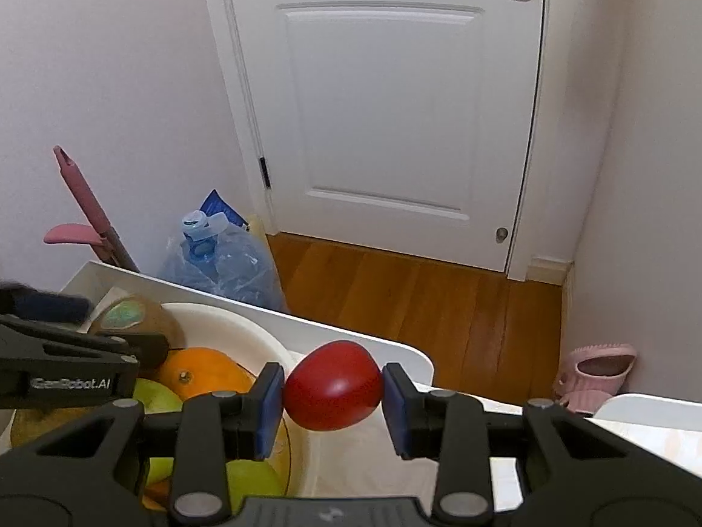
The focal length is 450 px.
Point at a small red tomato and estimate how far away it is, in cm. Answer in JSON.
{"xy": [335, 387], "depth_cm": 12.6}
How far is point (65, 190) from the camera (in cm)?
76.8
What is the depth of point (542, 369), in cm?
108.6
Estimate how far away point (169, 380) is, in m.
0.228
